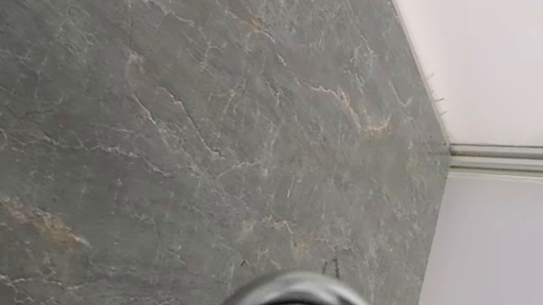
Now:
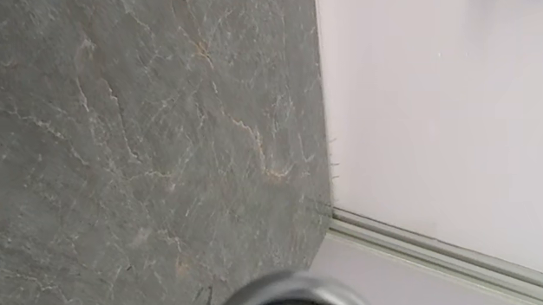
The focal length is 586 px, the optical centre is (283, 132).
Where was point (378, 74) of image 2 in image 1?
out of view
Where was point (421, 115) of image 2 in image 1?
[518, 20]
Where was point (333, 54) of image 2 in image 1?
out of view
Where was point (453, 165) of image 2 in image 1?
out of view
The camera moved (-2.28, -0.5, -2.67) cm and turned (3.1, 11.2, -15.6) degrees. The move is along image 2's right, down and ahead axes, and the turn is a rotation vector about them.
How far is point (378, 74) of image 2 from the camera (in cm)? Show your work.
Same point in image 1: out of view, so can't triangulate
Depth ≈ 73.3 cm
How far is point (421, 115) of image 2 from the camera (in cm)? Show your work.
Same point in image 1: (518, 20)
Lens distortion: small, but non-square pixels can throw off triangulation
Depth ≈ 75.0 cm
